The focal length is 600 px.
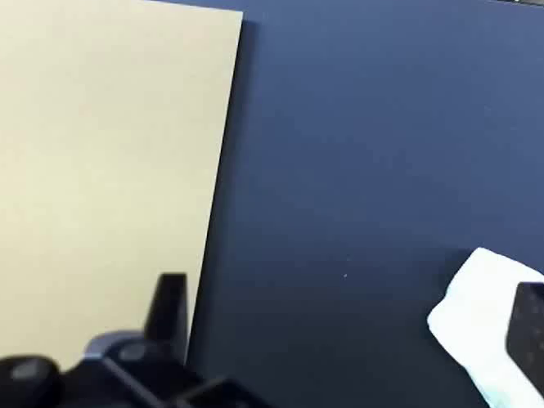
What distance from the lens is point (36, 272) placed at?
50.9cm

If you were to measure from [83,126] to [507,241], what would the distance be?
34.2cm

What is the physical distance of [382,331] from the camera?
474mm

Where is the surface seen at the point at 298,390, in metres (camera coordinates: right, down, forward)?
(0.021, 0.154, 0.490)

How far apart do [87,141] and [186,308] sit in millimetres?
375

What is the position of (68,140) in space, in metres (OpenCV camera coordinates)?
(-0.168, -0.053, 0.489)

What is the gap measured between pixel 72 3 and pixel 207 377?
0.323 meters

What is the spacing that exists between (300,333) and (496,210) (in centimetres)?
17.6

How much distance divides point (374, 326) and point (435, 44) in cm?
21.6

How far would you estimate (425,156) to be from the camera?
0.453 m

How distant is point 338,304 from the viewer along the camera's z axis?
0.477 metres

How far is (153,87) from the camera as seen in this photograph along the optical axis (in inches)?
18.65

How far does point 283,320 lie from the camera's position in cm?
48.5

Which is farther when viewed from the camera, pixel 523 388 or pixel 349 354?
pixel 349 354

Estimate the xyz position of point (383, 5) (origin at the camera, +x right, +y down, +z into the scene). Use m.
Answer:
(0.079, -0.142, 0.443)

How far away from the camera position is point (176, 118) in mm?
474

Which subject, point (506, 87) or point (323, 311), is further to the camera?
point (323, 311)

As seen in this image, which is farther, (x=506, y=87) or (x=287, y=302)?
(x=287, y=302)

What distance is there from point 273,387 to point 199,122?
0.740ft

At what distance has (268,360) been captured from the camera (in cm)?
49.1

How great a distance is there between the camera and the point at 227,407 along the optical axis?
0.090 m
